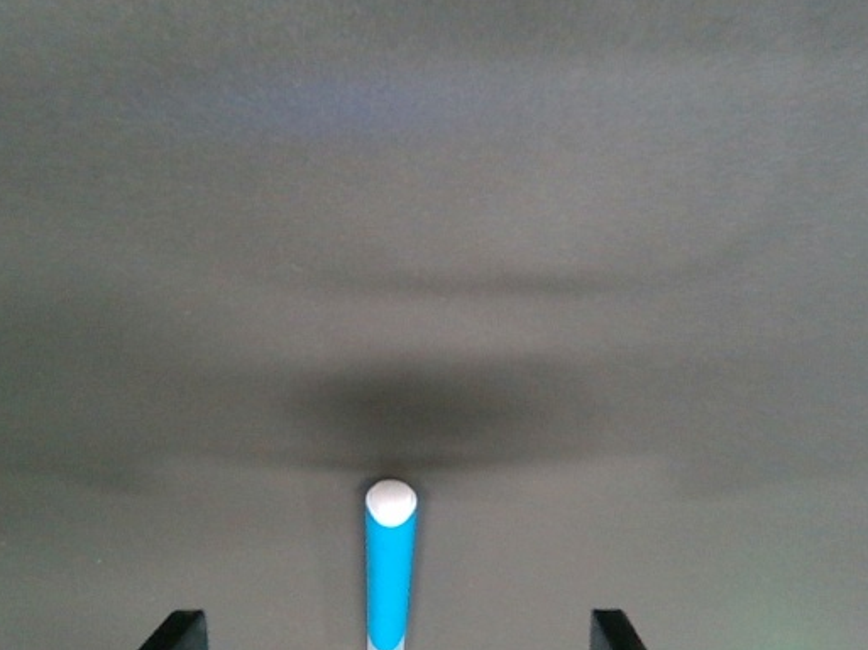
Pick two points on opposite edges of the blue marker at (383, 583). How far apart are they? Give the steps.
Physical size ≈ 1.6 cm
Edge pixels: (366, 583), (412, 583)
Size in the image = 412 - 366 = 46 px
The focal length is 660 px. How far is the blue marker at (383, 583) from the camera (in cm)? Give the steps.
Depth = focal length · physical size / size in the image = 660 · 1.6 / 46 = 23.0 cm
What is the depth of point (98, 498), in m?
0.21
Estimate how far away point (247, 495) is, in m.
0.21
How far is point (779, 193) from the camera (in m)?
0.13
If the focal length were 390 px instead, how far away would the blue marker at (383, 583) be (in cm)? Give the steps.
Depth = focal length · physical size / size in the image = 390 · 1.6 / 46 = 13.6 cm
